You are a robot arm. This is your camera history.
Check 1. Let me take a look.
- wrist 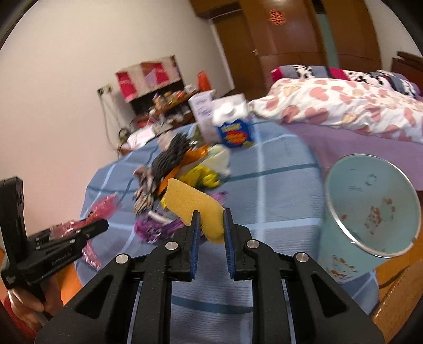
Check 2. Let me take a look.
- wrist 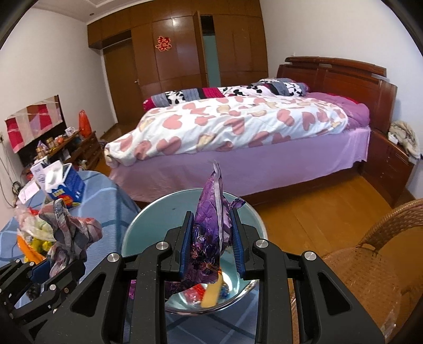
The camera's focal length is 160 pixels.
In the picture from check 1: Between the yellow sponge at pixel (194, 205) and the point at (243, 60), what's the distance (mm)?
~4041mm
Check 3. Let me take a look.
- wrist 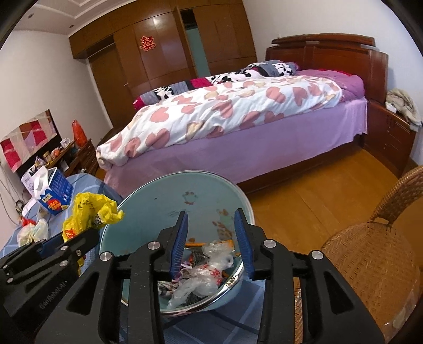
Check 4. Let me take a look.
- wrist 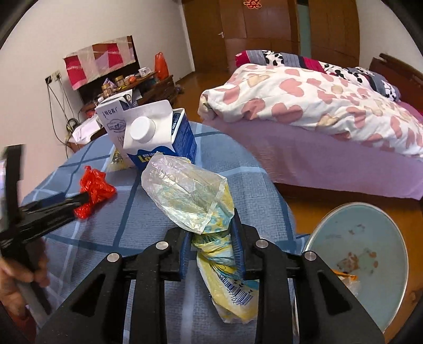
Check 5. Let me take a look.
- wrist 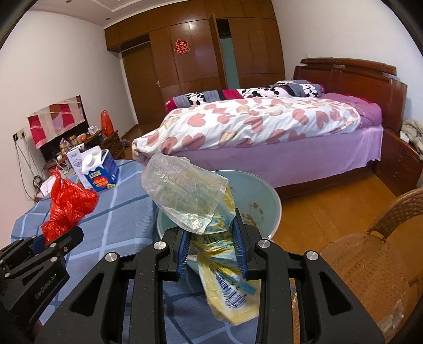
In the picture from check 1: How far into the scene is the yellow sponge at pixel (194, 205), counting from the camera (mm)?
~126mm
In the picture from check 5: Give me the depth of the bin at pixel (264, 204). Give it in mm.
~319mm
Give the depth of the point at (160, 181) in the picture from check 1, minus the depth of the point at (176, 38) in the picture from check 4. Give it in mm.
-2161mm
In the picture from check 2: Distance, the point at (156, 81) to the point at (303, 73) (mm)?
~2604mm
